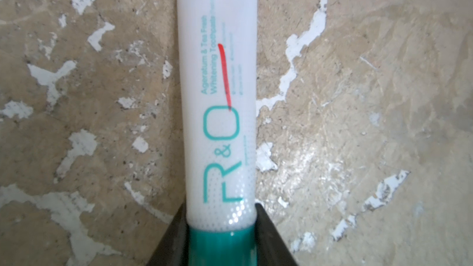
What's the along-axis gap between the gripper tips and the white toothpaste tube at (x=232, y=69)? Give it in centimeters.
2.4 cm

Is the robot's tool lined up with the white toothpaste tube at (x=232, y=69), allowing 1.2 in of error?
Nope

